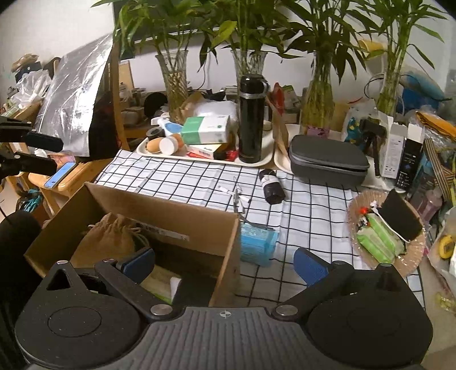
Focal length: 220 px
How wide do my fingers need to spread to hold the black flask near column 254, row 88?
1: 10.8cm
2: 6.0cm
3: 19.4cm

2

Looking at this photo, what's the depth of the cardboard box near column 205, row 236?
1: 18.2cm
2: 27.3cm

2

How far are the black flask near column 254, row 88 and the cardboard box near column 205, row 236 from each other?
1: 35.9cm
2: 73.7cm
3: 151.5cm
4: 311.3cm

1

